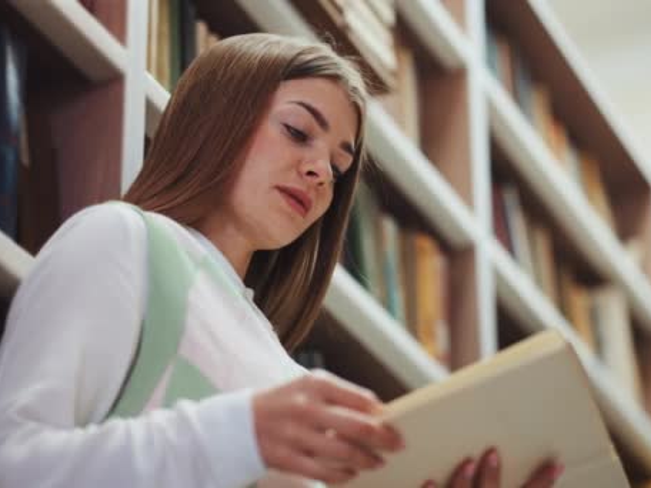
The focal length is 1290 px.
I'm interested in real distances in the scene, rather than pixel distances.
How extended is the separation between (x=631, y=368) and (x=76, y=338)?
94.3 inches

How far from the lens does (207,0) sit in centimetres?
194

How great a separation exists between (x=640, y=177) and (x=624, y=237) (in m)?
0.18

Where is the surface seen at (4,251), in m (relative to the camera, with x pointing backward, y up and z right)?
(-1.34, -0.01, -0.33)

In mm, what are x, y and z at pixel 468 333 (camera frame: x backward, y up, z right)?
(-2392, -166, 267)

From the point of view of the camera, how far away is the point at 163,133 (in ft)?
4.55

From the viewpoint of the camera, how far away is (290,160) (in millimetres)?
1387

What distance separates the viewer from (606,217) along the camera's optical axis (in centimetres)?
342

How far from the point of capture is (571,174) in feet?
10.6

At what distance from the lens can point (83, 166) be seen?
5.04 feet

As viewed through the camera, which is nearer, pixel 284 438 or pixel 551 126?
pixel 284 438

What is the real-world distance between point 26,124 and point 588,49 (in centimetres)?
315

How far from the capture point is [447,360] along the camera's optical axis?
235cm

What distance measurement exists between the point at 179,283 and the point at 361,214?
1.05m

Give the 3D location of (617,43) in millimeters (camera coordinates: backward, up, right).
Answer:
(-4394, 685, 998)

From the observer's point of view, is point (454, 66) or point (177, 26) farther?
point (454, 66)

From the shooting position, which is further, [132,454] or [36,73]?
[36,73]

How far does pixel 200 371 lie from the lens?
3.74 feet

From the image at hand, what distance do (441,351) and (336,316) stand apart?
1.27 ft

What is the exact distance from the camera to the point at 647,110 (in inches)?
175

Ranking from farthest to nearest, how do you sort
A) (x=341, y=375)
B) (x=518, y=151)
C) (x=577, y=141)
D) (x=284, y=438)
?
1. (x=577, y=141)
2. (x=518, y=151)
3. (x=341, y=375)
4. (x=284, y=438)

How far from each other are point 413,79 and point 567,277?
90 cm

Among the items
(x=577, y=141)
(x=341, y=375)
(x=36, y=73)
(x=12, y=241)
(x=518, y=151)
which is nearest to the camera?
(x=12, y=241)
